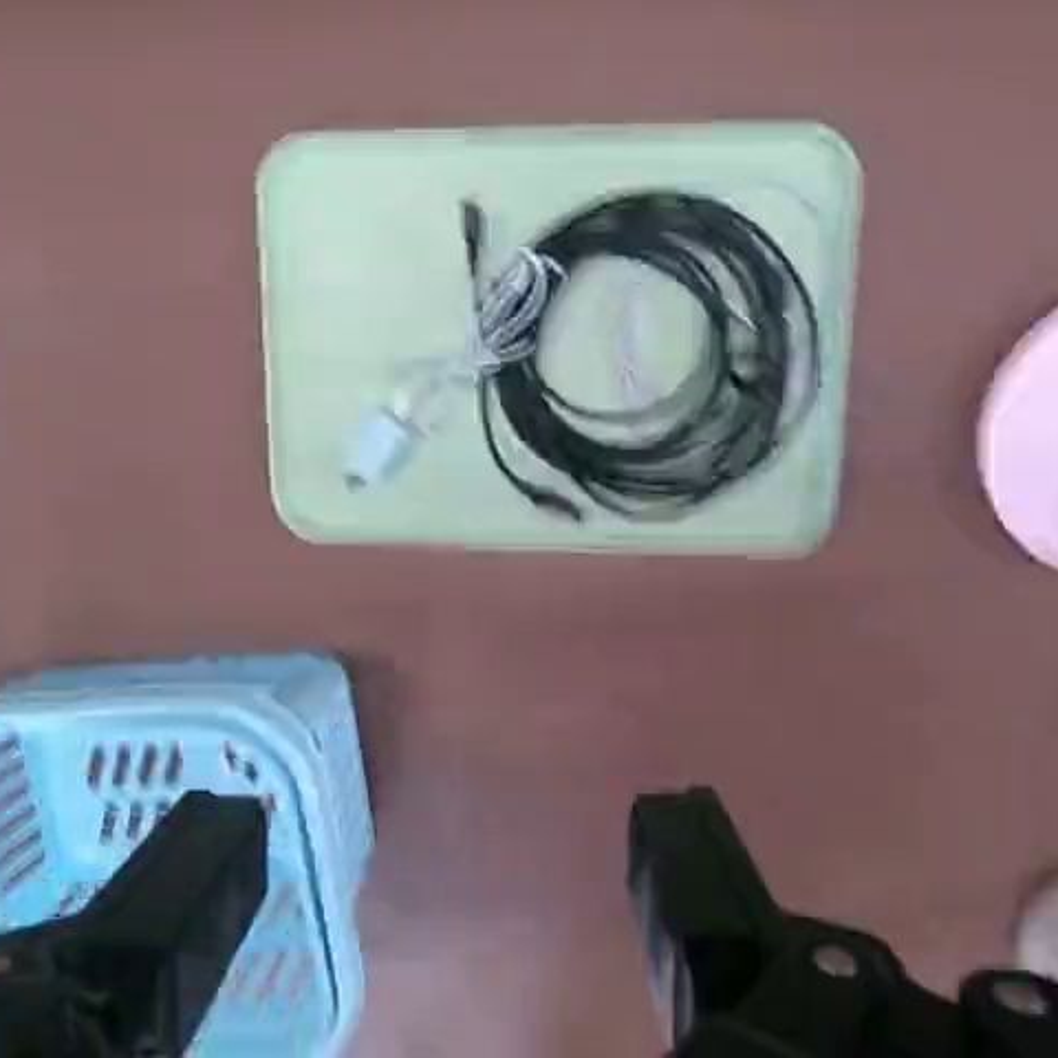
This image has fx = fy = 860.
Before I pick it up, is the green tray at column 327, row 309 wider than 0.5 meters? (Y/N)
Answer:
N
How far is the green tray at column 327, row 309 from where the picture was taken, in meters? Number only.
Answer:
0.571
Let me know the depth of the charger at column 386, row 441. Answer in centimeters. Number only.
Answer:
58.5
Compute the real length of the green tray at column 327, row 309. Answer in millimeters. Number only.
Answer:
385
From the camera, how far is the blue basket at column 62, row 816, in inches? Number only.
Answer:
26.4
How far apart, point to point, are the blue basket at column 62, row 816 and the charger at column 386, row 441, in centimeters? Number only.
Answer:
40.3
